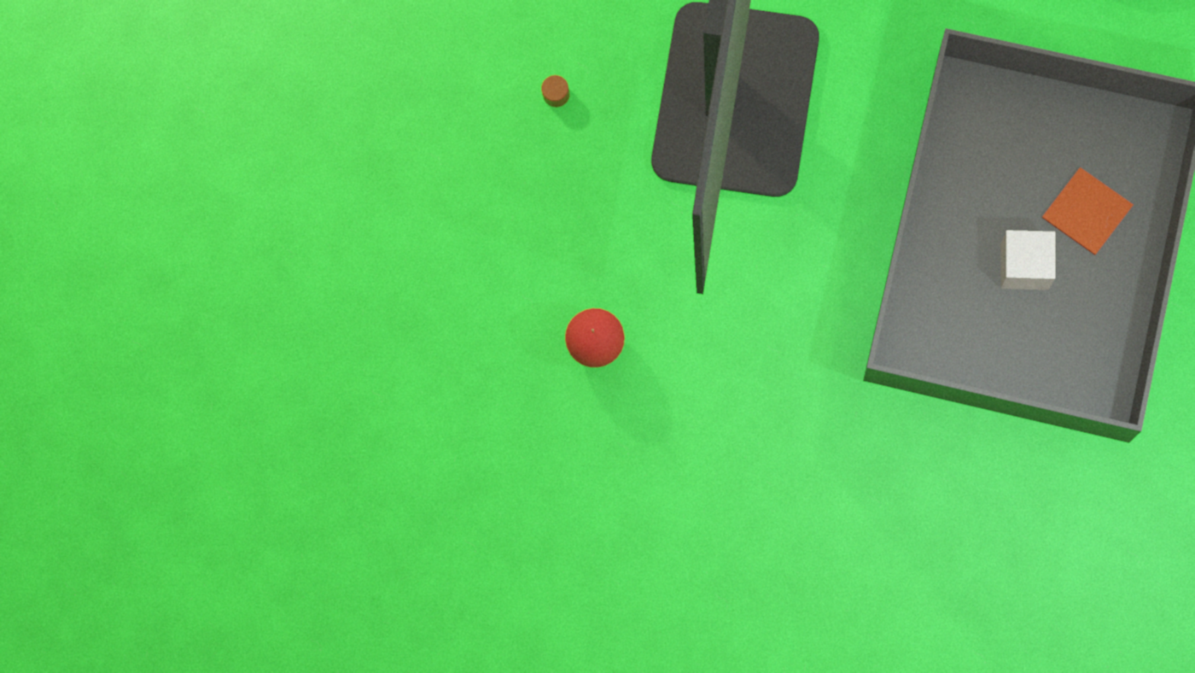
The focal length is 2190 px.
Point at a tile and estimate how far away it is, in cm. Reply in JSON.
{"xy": [1087, 211], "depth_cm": 247.2}
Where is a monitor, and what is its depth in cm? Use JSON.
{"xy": [755, 110], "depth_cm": 251.8}
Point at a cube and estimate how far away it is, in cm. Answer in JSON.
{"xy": [1028, 260], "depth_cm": 241.5}
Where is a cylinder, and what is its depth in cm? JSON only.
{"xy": [555, 90], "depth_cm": 252.2}
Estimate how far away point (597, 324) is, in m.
2.422
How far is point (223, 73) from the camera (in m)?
2.576
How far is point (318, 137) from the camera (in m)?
2.552
